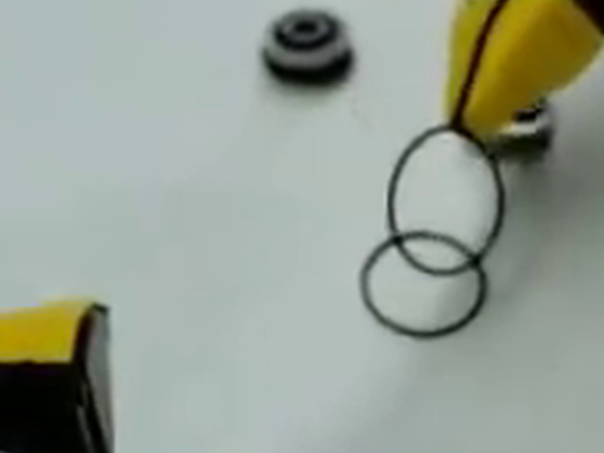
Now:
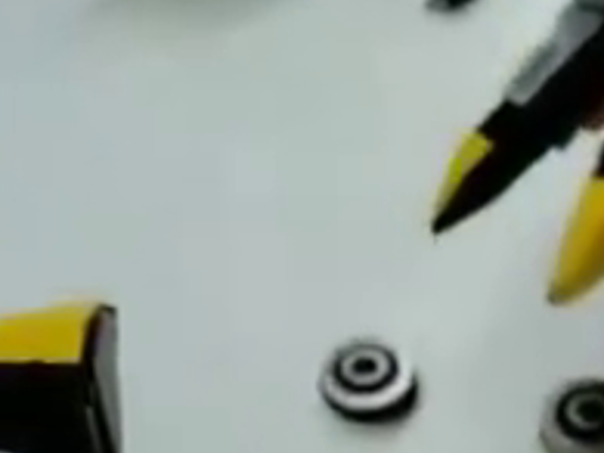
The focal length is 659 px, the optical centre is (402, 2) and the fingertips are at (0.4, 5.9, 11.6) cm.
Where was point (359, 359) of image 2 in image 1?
[301, 21]
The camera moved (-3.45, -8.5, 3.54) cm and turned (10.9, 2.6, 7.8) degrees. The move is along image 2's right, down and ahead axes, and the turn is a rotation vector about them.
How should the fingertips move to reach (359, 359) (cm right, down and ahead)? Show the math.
Match in image 1: (301, 21)
Lens distortion: too large to triangulate
Depth by eye ≈ 26.6 cm
Right of the camera ≈ -2.0 cm
Down from the camera ≈ 16.1 cm
From the fingertips = (right, down, depth) − fingertips = (-2.0, 16.1, 26.6) − (0.4, 5.9, 11.6) = (-2.4, 10.2, 15.0) cm
Is that point where the fingertips would close? no
